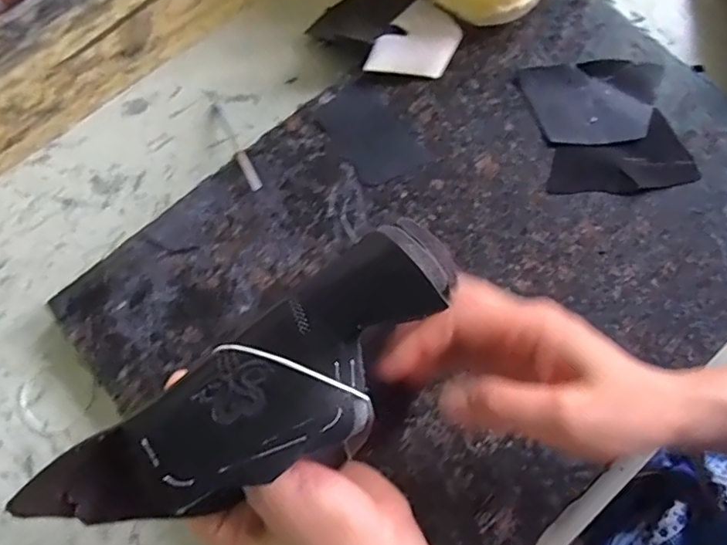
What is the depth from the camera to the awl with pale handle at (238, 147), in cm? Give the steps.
Opposite edges: (212, 103), (259, 190)
Actual span across the view ~ 7.9 cm
Apparent span = sqrt((259 - 212)**2 + (190 - 103)**2) = 99 px
Focal length ~ 540 px
Depth = focal length * actual span / apparent span = 540 * 7.9 / 99 = 43.1 cm
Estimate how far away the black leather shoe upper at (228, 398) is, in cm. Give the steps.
Opposite edges: (20, 518), (424, 228)
Actual span across the view ~ 22.2 cm
Apparent span = sqrt((424 - 20)**2 + (518 - 228)**2) = 497 px
Depth = focal length * actual span / apparent span = 540 * 22.2 / 497 = 24.1 cm
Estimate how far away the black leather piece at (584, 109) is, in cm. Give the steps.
Opposite edges: (530, 108), (650, 101)
Actual span across the view ~ 9.6 cm
Apparent span = sqrt((650 - 530)**2 + (108 - 101)**2) = 120 px
Depth = focal length * actual span / apparent span = 540 * 9.6 / 120 = 43.2 cm
